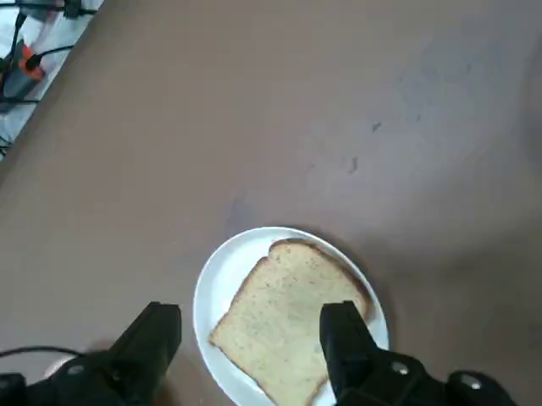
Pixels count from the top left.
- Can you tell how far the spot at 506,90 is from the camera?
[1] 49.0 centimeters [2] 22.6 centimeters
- [2]
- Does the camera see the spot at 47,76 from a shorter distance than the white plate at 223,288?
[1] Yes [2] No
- [2]
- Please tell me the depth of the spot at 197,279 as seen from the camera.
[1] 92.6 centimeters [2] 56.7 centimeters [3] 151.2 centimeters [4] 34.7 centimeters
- [4]
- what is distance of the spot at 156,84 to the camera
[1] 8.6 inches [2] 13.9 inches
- [2]
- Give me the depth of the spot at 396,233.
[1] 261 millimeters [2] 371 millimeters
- [1]
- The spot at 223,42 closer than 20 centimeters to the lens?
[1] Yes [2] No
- [2]
